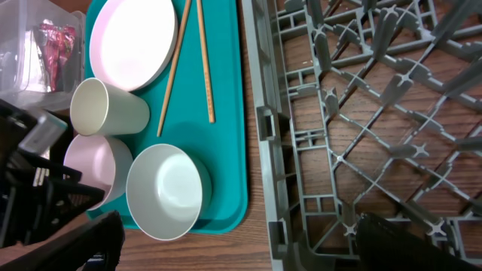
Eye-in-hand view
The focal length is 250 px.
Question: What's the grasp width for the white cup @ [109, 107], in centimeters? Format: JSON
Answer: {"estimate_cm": 6.8}

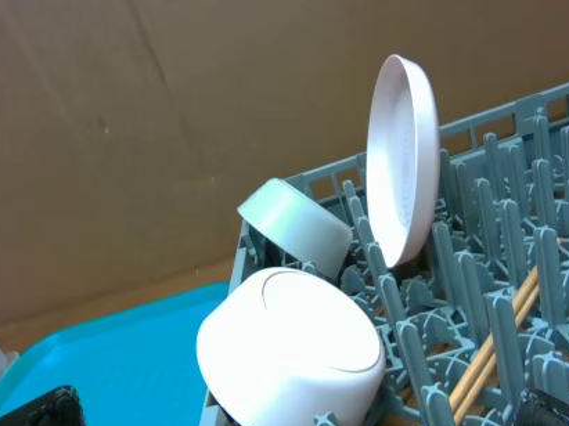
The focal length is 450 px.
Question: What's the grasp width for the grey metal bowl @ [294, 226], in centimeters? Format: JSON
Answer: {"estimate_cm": 5.3}

